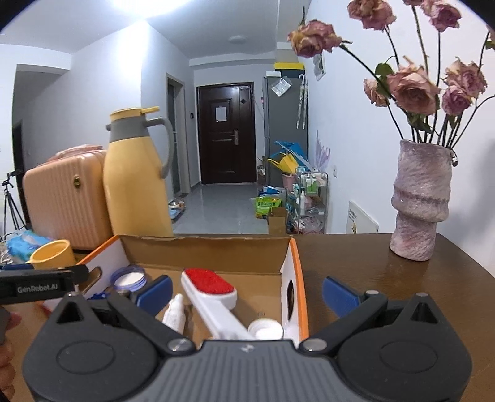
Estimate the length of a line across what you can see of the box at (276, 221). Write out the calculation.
Actual size ≈ 18.0 cm
Opposite edges: (267, 221), (286, 221)
Size in pixels = 286 − 267 = 19 px
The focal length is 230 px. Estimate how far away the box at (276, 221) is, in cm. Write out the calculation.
Distance from the camera = focal length × actual size ÷ size in pixels = 230 × 18.0 ÷ 19 = 217.9 cm
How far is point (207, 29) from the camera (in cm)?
247.9
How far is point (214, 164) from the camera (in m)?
4.670
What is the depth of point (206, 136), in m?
4.478
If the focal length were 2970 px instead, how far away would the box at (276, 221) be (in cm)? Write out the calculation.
Distance from the camera = focal length × actual size ÷ size in pixels = 2970 × 18.0 ÷ 19 = 2813.7 cm
